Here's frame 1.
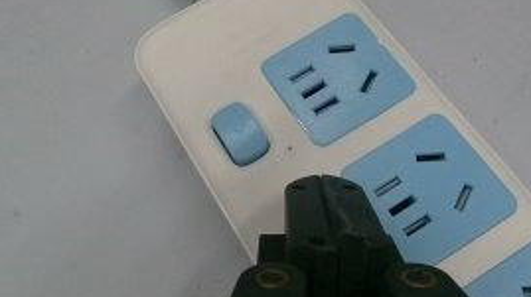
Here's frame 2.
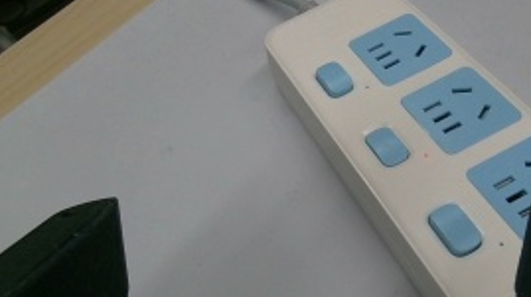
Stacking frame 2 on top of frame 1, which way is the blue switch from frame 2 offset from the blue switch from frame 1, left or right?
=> right
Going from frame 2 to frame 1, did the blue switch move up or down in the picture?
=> up
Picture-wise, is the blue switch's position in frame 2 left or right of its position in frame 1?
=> right
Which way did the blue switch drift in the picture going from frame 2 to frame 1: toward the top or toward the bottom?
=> toward the top
